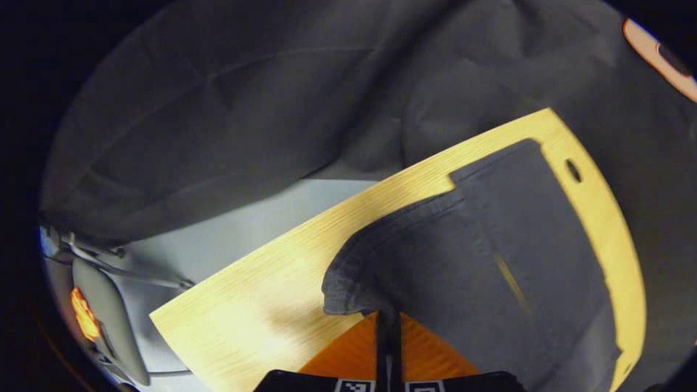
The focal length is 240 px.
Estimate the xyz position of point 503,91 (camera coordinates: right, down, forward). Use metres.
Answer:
(0.364, -0.314, 0.436)

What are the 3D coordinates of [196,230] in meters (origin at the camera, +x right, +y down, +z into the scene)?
(-0.771, 0.165, 0.977)

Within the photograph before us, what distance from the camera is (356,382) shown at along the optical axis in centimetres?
6.0

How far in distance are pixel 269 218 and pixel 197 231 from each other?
41.2cm

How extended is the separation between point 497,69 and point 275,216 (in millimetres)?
1000

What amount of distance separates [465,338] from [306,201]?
35.44 inches

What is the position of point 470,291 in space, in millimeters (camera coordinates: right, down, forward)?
(138, 124, 221)

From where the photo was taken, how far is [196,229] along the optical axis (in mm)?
979

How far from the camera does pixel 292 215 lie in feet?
3.280

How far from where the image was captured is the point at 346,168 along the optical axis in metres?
0.974

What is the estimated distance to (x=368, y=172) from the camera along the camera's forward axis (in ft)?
3.247

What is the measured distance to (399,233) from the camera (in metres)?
0.256

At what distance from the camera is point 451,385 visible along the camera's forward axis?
50mm

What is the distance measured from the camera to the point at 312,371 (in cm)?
7.2

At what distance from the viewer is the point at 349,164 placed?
0.955 m

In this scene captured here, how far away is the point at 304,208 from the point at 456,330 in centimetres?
87.6
